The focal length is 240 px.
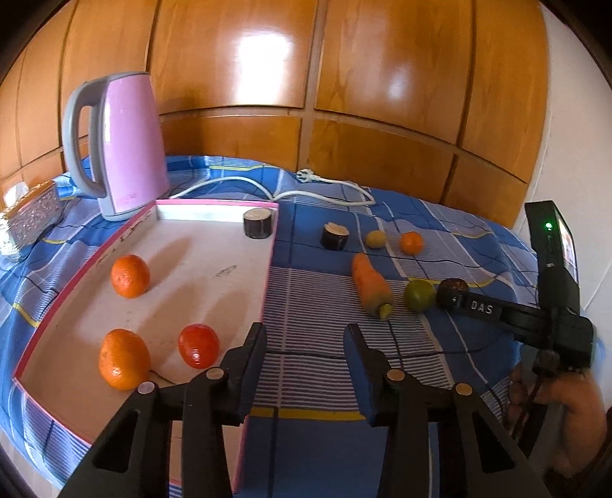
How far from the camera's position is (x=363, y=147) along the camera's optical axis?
18.37 inches

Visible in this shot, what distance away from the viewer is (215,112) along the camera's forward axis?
0.404 metres

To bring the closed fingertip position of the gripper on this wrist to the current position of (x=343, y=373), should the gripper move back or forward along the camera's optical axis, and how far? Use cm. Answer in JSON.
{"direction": "forward", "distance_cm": 2.3}

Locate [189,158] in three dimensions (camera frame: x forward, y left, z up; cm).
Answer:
(43.4, 25.3, 23.9)

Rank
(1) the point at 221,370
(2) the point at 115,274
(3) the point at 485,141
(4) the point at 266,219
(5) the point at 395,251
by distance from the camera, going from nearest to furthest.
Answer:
(1) the point at 221,370 → (2) the point at 115,274 → (4) the point at 266,219 → (5) the point at 395,251 → (3) the point at 485,141

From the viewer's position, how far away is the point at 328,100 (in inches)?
15.85

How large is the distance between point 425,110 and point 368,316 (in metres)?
0.504

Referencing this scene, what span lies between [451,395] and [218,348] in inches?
5.31

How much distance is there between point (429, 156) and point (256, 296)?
534 mm

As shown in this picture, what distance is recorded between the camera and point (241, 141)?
0.450 metres

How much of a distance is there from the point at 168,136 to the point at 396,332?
584 millimetres

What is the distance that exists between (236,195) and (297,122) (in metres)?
0.232

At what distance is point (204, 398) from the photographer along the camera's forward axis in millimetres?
61

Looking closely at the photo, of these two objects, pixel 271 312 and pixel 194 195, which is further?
pixel 194 195

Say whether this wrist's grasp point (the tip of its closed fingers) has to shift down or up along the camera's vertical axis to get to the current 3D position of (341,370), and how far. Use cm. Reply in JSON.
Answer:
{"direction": "down", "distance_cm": 3.9}

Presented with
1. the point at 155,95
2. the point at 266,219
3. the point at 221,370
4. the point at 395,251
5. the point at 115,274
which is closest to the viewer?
the point at 221,370

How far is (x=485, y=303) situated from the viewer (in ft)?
0.420

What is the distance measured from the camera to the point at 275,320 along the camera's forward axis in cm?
18.6

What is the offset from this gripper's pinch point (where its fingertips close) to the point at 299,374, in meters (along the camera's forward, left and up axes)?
(0.018, 0.003, -0.038)

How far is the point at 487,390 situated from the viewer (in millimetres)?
136

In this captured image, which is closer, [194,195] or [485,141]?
[194,195]

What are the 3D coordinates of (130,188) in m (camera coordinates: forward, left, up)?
(0.275, 0.268, 0.121)

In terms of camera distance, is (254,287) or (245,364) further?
(254,287)

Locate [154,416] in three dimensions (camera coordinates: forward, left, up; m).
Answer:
(0.053, 0.048, -0.048)

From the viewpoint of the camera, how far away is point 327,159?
1.591 feet

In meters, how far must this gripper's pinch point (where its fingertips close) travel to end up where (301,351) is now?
0.044

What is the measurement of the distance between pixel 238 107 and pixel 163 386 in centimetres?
50.6
